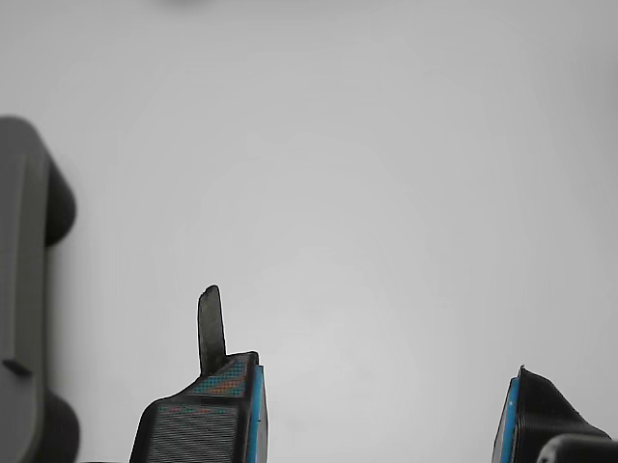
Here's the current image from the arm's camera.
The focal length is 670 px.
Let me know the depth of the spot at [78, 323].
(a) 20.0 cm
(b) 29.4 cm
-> b
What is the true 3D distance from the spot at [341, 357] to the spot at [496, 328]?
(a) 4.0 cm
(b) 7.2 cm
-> b
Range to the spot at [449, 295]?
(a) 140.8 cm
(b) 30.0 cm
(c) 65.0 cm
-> b
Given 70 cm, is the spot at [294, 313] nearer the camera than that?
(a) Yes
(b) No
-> a
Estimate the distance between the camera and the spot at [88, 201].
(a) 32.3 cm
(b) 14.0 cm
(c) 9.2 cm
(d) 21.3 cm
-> a
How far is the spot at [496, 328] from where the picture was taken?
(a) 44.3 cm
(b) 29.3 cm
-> b
